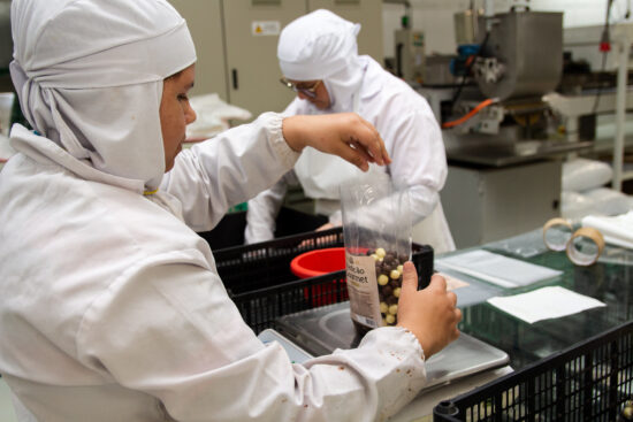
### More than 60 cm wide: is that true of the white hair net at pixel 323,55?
no

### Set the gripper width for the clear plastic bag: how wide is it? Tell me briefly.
Around 12 cm across.

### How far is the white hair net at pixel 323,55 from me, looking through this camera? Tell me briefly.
It's roughly 237 cm from the lens.

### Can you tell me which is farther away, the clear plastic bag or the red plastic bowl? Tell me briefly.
the red plastic bowl

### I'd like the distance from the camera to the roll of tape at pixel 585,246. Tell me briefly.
It's roughly 202 cm from the lens.

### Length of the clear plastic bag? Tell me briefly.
around 30 cm

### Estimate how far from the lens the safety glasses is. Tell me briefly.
Depth: 247 cm.

